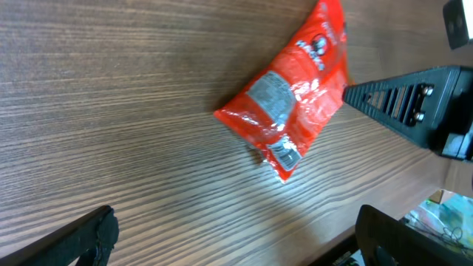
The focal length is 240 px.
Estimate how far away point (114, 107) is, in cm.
16.4
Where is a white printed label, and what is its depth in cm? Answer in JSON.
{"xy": [270, 92], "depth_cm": 20.2}
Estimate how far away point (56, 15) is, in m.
0.14
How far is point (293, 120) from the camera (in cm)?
21.8
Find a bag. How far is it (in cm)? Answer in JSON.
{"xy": [278, 114], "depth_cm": 20.5}
